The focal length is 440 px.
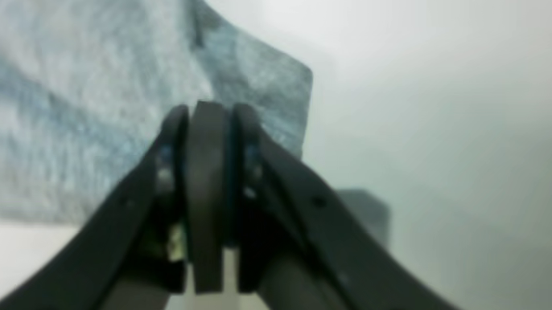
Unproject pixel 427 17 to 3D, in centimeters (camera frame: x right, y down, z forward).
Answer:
(4.0, -3.6, 12.0)

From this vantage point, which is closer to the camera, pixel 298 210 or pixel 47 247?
pixel 298 210

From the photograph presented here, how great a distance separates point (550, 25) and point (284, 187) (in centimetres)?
8.7

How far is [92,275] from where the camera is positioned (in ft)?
0.209

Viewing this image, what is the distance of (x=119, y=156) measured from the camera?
12.4 cm

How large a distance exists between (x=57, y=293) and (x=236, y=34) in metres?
0.085

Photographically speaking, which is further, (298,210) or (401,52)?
(401,52)

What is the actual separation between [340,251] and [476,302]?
0.085 meters

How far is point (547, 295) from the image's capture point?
0.434ft

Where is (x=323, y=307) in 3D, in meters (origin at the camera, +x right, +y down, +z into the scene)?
(0.007, 0.023, 0.067)

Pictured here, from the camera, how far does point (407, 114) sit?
0.126 meters

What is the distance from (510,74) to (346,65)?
0.043m

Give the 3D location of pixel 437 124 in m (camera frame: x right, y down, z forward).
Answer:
(0.044, -0.008, 0.126)

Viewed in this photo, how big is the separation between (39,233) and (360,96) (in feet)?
0.345

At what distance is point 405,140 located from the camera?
12.7cm

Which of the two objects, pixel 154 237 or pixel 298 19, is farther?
pixel 298 19

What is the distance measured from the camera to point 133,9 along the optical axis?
0.122 meters

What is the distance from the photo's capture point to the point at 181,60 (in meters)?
0.121

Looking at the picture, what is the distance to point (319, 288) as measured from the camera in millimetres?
67

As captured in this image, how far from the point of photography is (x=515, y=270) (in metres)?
0.131
